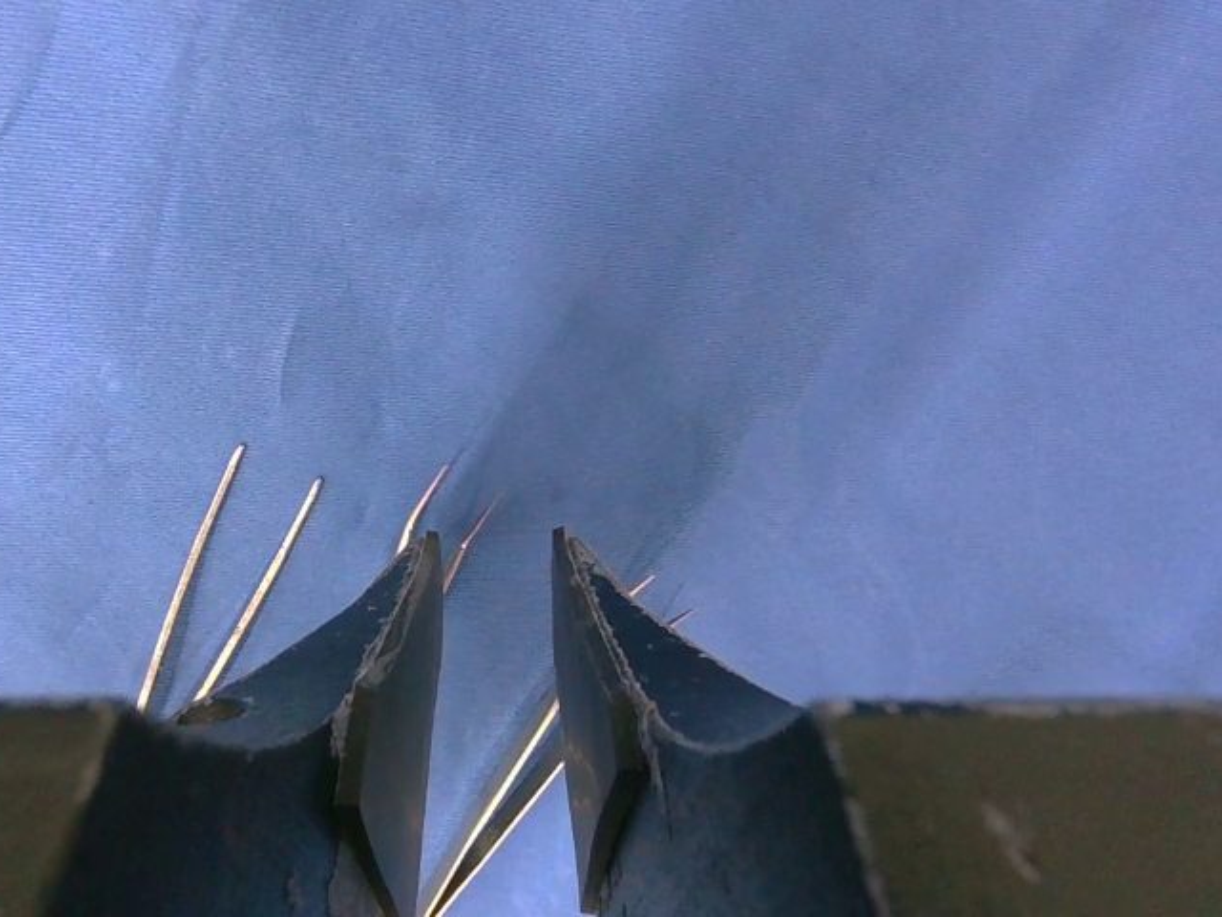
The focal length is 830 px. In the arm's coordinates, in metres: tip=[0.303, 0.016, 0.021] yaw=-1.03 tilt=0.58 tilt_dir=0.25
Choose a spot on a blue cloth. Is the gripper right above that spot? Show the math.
Blue cloth: pixel (820, 285)
Going straight down, the gripper lands at: (486, 531)
Offset right in the picture ≈ 0.062 m
Offset up in the picture ≈ 0.045 m
Picture right, in the arm's axes = (cos(yaw), sin(yaw)) = (cos(-1.03), sin(-1.03)) = (0.515, -0.857)
Picture up, in the arm's axes = (-sin(yaw), cos(yaw)) = (0.857, 0.515)
Move = offset right × picture right + offset up × picture up = 0.062 × (0.515, -0.857) + 0.045 × (0.857, 0.515) = (0.070, -0.030) m
New position = tip + move = (0.303, 0.016) + (0.070, -0.030) = (0.373, -0.014) m
Length of the move = √(0.070² + (-0.030)²) = 0.076 m
Lined up (within 0.02 m)? 0.076 ≥ 0.02, so no
